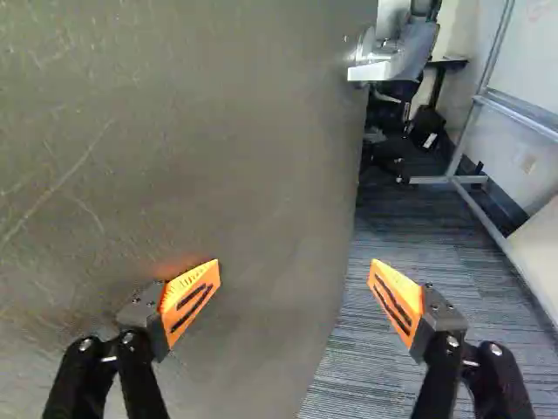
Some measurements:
Q1. What depth does the camera see the surface at x=357, y=335 at?
Options: 0.41 meters | 0.92 meters | 0.61 meters
A1. 0.92 meters

Q2. Is it more than 1 meter from the camera to the surface at x=483, y=41?
Options: No | Yes
A2. Yes

Q3. How much greater is the camera distance to the surface at x=438, y=84 than to the surface at x=176, y=284?
Options: 10.40 meters | 3.51 meters | 2.04 meters | 6.04 meters
A3. 2.04 meters

Q4. For the log: distance between the surface at x=357, y=335 and the surface at x=176, y=284?
Options: 0.66 meters | 0.99 meters
A4. 0.99 meters

Q5. What's the camera depth reading for the surface at x=479, y=161?
Options: 3.63 meters | 1.65 meters
A5. 1.65 meters

